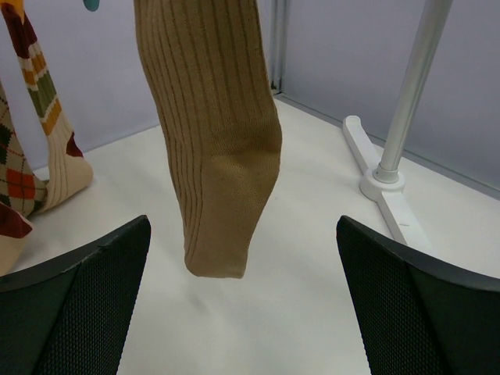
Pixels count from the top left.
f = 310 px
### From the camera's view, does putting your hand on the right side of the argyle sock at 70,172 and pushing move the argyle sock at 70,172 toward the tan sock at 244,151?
No

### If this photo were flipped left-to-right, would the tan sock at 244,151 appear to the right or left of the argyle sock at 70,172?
Left

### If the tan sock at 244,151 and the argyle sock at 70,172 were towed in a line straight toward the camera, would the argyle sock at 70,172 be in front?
No

